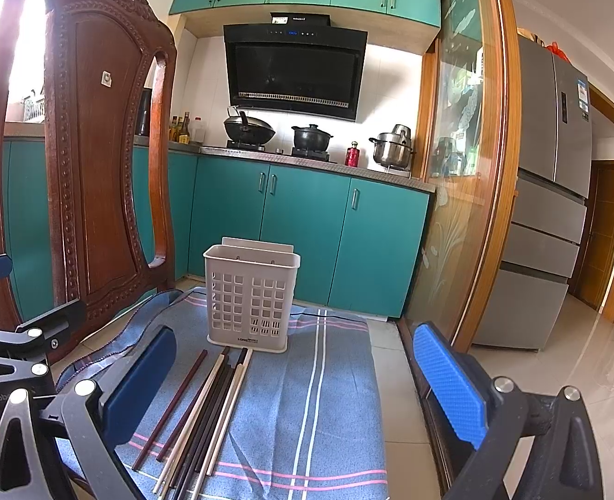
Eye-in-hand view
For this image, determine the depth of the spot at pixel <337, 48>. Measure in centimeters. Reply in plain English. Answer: The spot at pixel <337, 48> appears at a camera distance of 132 centimeters.
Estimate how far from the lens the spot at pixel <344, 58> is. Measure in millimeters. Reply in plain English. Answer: The depth of the spot at pixel <344, 58> is 1366 millimeters.
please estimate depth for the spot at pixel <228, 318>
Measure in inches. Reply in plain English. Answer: The range from the camera to the spot at pixel <228, 318> is 16 inches.
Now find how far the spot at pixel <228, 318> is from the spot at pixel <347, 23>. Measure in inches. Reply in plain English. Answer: The spot at pixel <347, 23> and the spot at pixel <228, 318> sit about 71 inches from each other.
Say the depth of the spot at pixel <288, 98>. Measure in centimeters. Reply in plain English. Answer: The distance from the camera to the spot at pixel <288, 98> is 163 centimeters.
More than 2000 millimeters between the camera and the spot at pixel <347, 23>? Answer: No.
